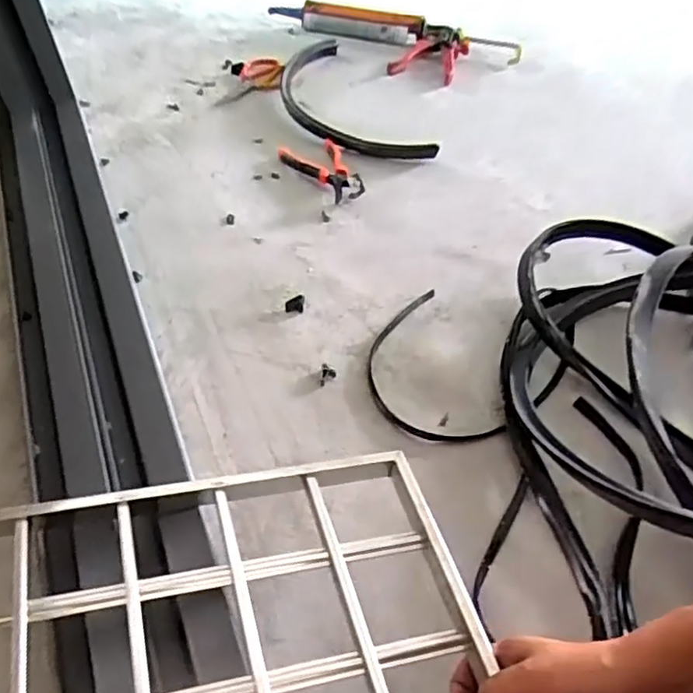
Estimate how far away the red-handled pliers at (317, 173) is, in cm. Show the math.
Opposite edges: (282, 146), (353, 200)
Actual size across the view: about 13.8 cm
Size in the image = sqrt((353 - 282)^2 + (200 - 146)^2) = 89 px
Focal length: about 620 px
Distance = focal length * actual size / size in the image = 620 * 13.8 / 89 = 96.1 cm
